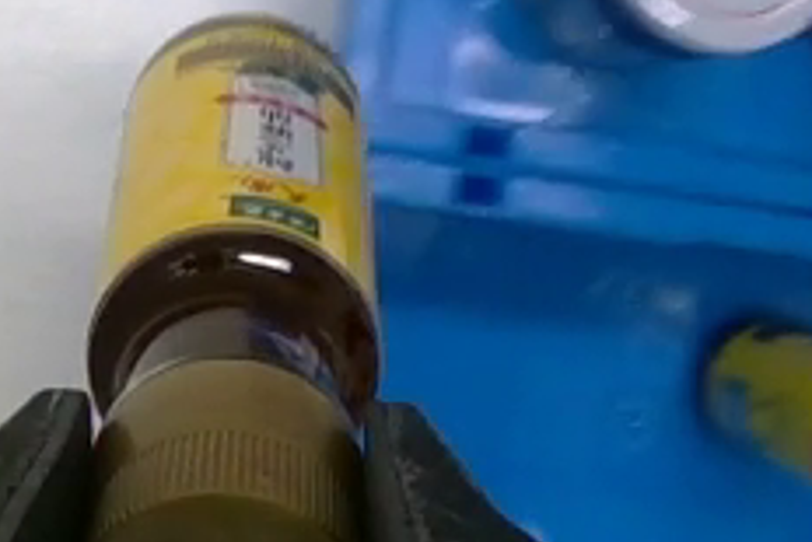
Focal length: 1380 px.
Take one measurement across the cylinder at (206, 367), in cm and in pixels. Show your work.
Physical size ≈ 3.5 cm
Edges: (88, 364), (375, 372)
Apparent size = √((375 - 88)² + (372 - 364)²) = 287 px
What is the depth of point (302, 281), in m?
0.166
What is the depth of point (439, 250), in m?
0.430
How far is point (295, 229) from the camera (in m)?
0.175
